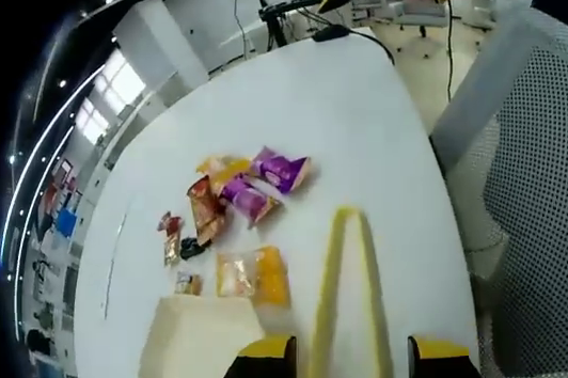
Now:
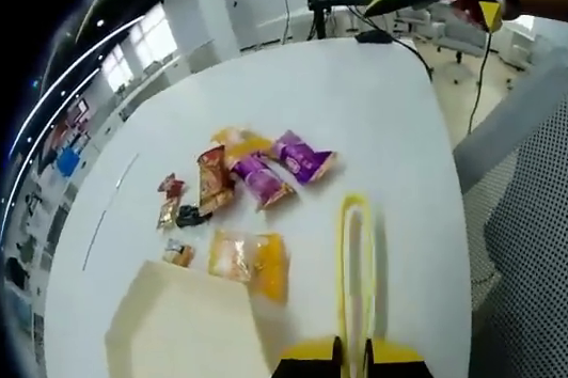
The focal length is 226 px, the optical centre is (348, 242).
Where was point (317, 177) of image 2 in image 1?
[297, 185]
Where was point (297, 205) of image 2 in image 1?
[284, 215]
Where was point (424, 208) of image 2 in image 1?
[403, 192]
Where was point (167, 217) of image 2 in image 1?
[171, 253]
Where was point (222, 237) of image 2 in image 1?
[223, 260]
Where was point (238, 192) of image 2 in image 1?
[229, 215]
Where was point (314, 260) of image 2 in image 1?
[308, 263]
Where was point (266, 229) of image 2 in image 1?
[260, 243]
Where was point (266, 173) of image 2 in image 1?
[250, 192]
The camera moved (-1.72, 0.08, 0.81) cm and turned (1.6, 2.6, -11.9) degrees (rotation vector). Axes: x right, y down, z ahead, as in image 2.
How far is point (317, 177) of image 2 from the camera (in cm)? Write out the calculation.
Same point in image 1: (297, 185)
Lens distortion: small
With the camera's turn undone = (297, 185) rotated by (-1.6, -2.6, 11.9) degrees = (299, 181)
Disparity in x = 299 - 317 = -18 px
Pixels from centre = 299 - 348 = -49 px
Depth = (focal length * move right - pixels from centre * move ahead) / disparity = (226 * (-1.72) - (-49) * 0.81) / (-18) = (-388.72 - (-39.69)) / (-18) = -349.03 / (-18) = 19.4 cm
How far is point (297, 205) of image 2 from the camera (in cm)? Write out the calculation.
Same point in image 1: (284, 215)
Lens distortion: small
With the camera's turn undone = (284, 215) rotated by (-1.6, -2.6, 11.9) degrees = (280, 207)
Disparity in x = 280 - 297 = -17 px
Pixels from centre = 280 - 348 = -68 px
Depth = (focal length * move right - pixels from centre * move ahead) / disparity = (226 * (-1.72) - (-68) * 0.81) / (-17) = (-388.72 - (-55.08)) / (-17) = -333.64 / (-17) = 19.6 cm
